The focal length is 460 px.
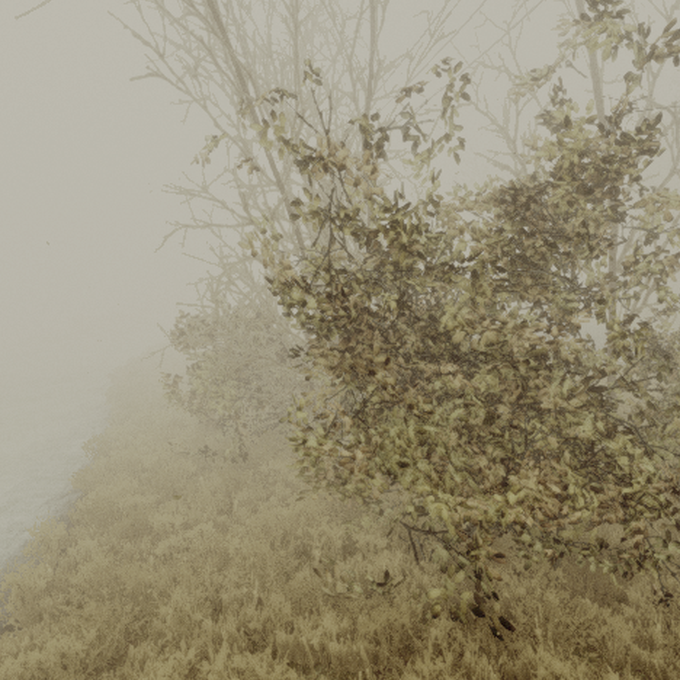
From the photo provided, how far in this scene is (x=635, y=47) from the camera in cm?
359

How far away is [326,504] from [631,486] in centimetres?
462

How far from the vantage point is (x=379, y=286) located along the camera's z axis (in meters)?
4.05

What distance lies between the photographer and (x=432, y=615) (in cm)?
480

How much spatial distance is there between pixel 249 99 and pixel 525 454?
5.39 metres

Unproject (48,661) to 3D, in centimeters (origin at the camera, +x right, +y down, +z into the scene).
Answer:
(-285, 314, 466)

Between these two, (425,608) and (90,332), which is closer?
(425,608)

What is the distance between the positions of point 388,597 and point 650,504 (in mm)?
2901

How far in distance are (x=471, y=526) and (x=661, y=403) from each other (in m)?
3.66

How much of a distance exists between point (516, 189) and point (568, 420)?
2219 mm

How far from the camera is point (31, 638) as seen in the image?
5.54m

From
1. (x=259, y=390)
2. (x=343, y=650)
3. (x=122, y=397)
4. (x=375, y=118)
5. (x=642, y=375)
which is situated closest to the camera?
(x=375, y=118)

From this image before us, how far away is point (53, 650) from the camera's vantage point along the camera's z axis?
4.66m

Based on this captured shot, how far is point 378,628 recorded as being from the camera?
15.4 ft

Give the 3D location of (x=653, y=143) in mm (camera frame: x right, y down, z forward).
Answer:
(2608, -1644, 3814)

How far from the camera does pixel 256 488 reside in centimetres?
902

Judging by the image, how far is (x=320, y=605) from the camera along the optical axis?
524 centimetres

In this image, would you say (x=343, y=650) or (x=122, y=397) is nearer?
(x=343, y=650)

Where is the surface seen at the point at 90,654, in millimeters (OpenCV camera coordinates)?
(-2571, 3237, 4913)

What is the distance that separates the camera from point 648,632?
469cm

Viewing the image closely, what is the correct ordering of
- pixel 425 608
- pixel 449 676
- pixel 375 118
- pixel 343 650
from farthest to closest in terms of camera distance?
pixel 425 608 → pixel 343 650 → pixel 449 676 → pixel 375 118

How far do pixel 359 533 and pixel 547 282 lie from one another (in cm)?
412

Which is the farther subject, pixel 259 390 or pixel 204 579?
pixel 259 390
